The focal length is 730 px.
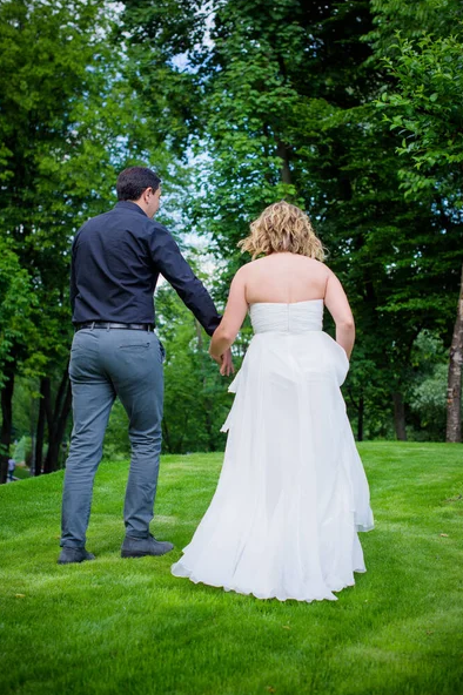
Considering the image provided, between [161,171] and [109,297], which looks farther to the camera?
[161,171]

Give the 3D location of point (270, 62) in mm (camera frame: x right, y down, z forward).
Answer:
(895, -6483, 16651)

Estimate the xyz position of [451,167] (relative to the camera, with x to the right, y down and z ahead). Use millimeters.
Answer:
(4793, -3924, 15920)

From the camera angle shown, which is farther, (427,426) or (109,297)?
(427,426)

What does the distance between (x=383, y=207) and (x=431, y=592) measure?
1673 cm

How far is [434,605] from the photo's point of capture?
360 centimetres

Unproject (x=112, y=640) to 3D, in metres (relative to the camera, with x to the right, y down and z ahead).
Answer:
(-0.49, 1.21, 3.02)

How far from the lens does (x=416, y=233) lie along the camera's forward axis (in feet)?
59.9

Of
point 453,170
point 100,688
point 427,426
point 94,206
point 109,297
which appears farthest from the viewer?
point 427,426

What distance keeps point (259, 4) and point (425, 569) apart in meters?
15.2

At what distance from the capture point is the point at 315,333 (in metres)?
4.23

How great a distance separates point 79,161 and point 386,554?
54.2 ft

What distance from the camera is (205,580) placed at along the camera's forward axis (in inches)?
152

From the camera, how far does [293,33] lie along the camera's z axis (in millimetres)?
16918

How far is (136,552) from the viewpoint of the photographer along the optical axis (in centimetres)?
456

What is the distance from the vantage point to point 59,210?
19990mm

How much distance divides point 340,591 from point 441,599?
51cm

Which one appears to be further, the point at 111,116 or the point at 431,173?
the point at 111,116

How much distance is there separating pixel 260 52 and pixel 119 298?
13.7 metres

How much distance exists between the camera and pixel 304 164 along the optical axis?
62.9 ft

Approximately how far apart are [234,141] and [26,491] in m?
10.8

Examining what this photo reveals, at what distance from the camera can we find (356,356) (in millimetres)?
18172

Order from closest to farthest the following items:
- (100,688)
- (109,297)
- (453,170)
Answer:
(100,688) → (109,297) → (453,170)
